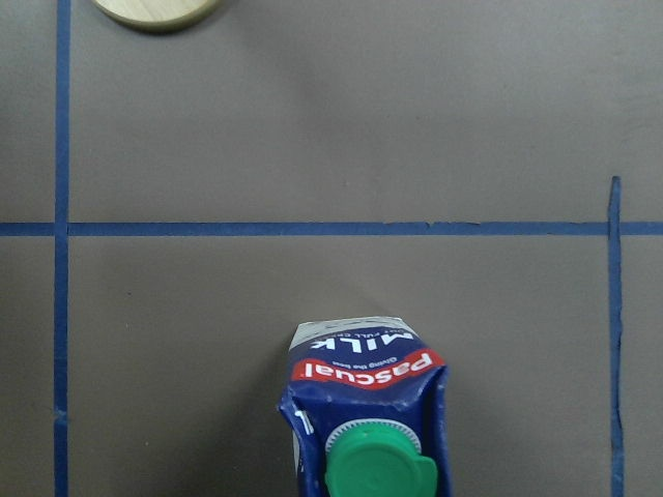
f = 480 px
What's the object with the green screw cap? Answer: a carton of Pascual milk
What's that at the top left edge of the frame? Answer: a round, light wood-coloured object, partly cut off
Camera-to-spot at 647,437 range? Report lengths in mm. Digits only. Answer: 351
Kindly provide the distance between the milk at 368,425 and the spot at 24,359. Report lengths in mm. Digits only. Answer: 299
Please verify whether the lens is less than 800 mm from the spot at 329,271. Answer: Yes.
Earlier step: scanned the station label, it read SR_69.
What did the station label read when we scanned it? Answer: SR_69
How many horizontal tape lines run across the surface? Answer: one
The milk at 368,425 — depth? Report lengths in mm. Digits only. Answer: 164
